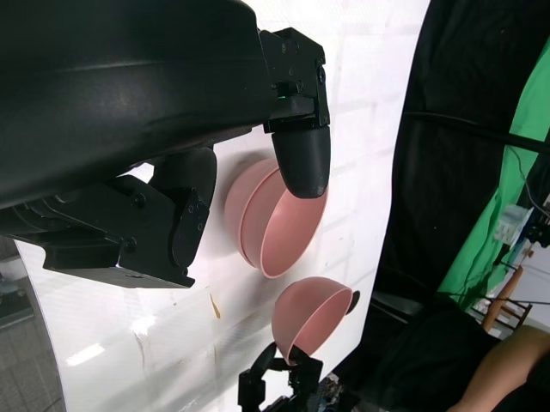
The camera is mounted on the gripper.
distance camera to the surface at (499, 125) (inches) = 29.4
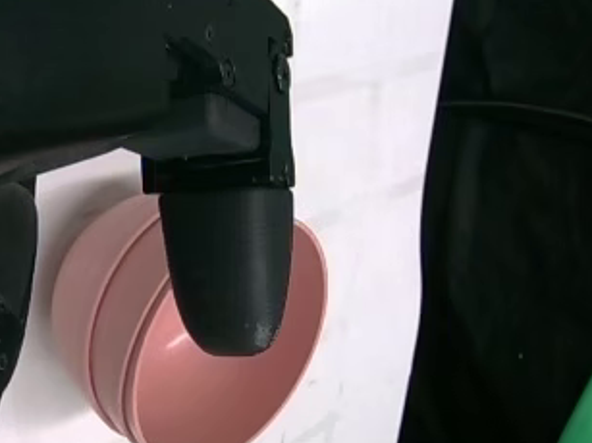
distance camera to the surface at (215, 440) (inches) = 14.2
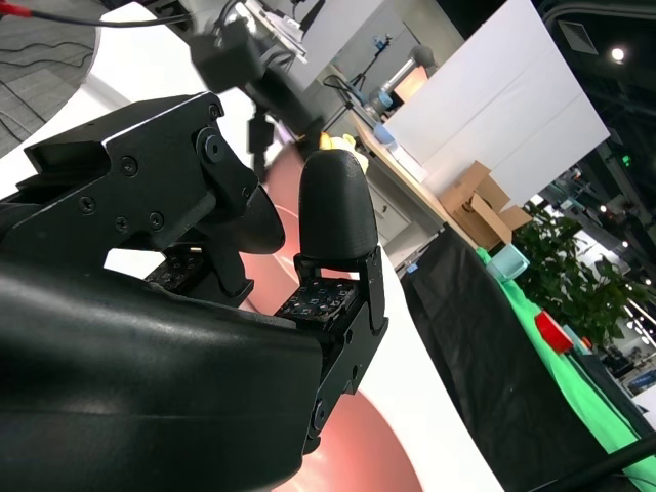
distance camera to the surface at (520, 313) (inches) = 36.4
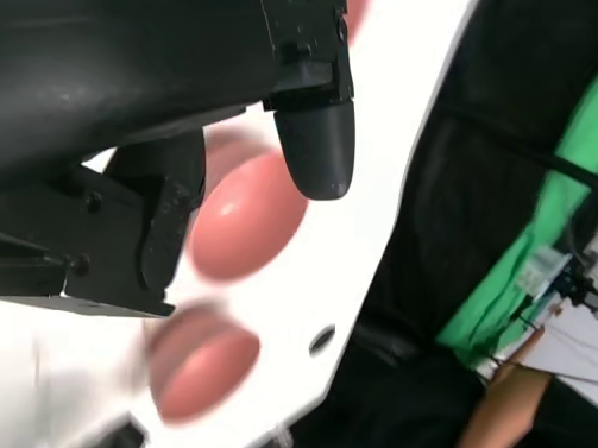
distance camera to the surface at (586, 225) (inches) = 46.2
